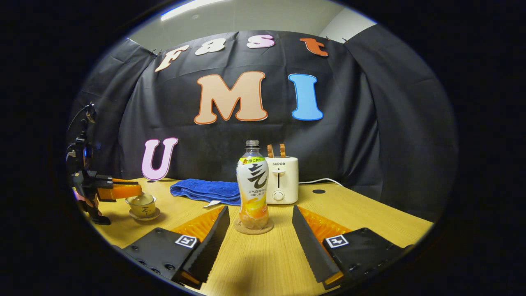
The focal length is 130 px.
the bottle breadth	0.052 m.
